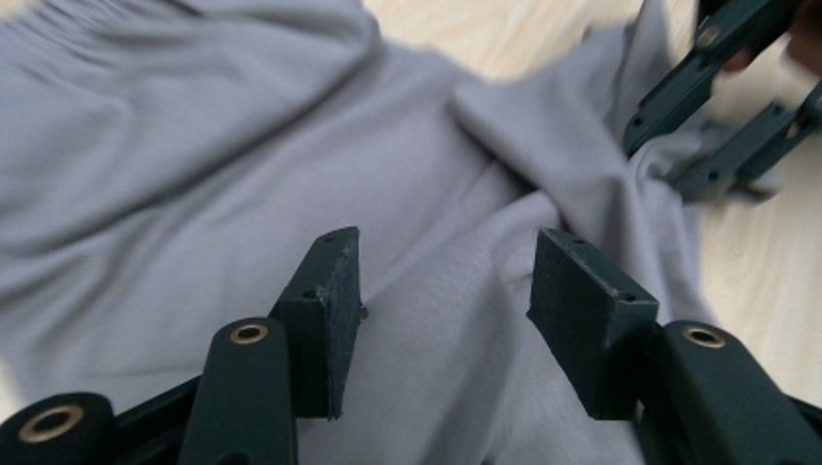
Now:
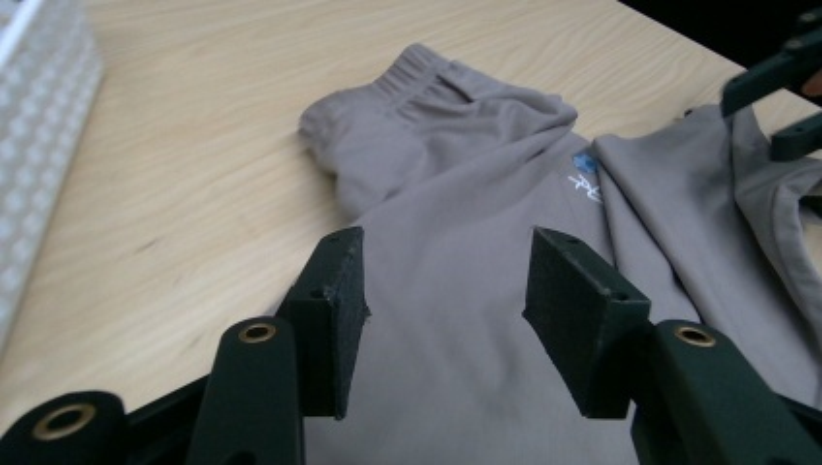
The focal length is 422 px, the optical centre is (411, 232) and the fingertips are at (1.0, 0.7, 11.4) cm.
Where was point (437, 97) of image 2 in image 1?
[139, 18]
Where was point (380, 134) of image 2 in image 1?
[38, 105]
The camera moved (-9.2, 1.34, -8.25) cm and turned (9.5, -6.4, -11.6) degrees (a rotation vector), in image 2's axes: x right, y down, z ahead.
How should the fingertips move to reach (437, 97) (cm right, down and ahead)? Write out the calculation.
Match in image 1: (139, 18)
Lens distortion: small
With the camera's turn undone = (139, 18) rotated by (-9.5, 6.4, 11.6) degrees = (252, 70)
Parallax in x = 252 - 437 = -185 px
Pixels from centre = 252 - 411 = -159 px
Depth = (focal length * move right - pixels from centre * move ahead) / parallax = (422 * (-9.2) - (-159) * (-8.25)) / (-185) = (-3882.4 - 1311.75) / (-185) = -5194.15 / (-185) = 28.1 cm
Right of the camera = (x - centre x) * depth / focal length = (437 - 411) * 28.1 / 422 = 1.7 cm
Down from the camera = (y - centre y) * depth / focal length = (97 - 232) * 28.1 / 422 = -9.0 cm
Offset = (right, down, depth) - fingertips = (1.7, -9.0, 28.1) - (1.0, 0.7, 11.4) = (0.7, -9.7, 16.7) cm
Between the fingers? no
